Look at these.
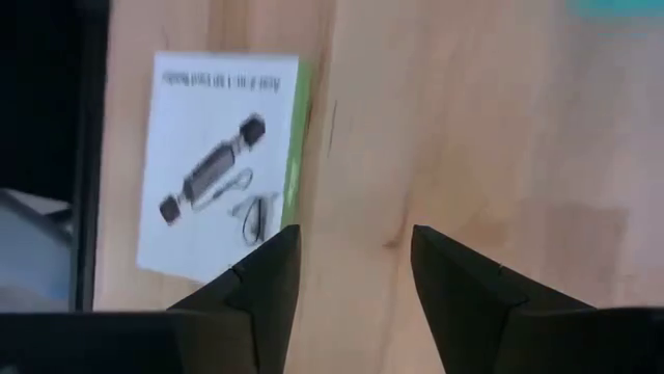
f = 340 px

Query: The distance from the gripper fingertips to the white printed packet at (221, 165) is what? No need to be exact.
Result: 10 centimeters
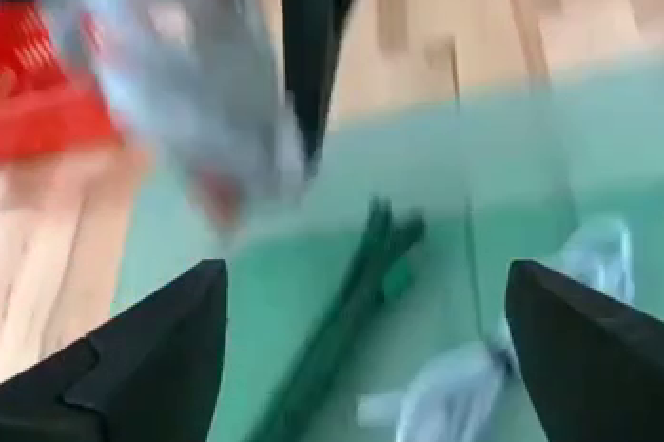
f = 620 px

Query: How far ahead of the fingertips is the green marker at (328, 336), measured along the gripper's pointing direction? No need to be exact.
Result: 12 centimeters
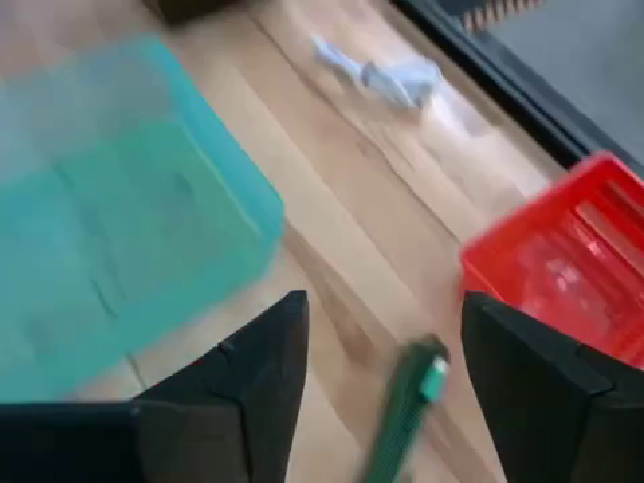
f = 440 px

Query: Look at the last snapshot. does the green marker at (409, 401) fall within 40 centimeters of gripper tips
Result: yes
